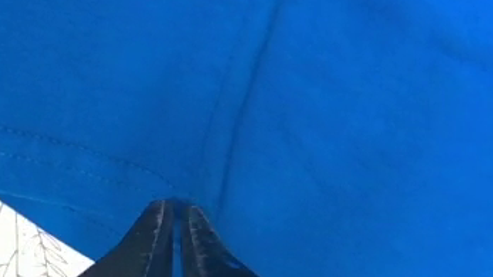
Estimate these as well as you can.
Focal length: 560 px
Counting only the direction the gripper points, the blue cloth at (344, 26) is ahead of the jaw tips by 1 inch.
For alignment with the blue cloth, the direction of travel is right.
